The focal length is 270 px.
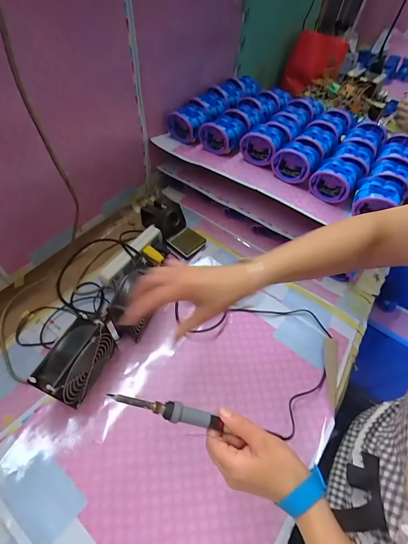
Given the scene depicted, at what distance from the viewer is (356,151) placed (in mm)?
625

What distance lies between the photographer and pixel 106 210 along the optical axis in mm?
652

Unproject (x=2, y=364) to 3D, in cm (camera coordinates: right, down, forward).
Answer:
(-35.9, 16.5, 48.9)

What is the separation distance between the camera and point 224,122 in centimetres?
64.4

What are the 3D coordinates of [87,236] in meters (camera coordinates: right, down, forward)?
(-0.267, -0.081, 0.632)

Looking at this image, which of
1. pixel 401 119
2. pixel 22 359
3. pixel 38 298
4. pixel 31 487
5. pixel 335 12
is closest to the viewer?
pixel 31 487

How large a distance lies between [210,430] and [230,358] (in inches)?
8.22

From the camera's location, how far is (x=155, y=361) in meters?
0.505

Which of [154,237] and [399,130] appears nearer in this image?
[154,237]

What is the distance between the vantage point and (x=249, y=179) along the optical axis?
1.931 feet

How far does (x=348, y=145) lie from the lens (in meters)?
0.631

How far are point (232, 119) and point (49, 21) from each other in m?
0.390

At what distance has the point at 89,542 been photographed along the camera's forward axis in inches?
14.46

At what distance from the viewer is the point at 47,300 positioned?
0.573 m

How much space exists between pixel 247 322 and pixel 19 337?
439mm

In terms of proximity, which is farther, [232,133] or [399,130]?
[399,130]

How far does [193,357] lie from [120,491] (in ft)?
0.728

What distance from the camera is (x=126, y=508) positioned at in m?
0.388

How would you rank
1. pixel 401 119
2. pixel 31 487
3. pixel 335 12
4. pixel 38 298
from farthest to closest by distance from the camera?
pixel 335 12 → pixel 401 119 → pixel 38 298 → pixel 31 487

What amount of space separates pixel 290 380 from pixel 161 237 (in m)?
0.409

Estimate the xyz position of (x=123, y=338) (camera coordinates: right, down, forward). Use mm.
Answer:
(-155, 128, 531)

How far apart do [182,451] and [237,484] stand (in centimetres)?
18.0

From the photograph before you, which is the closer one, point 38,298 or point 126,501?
point 126,501
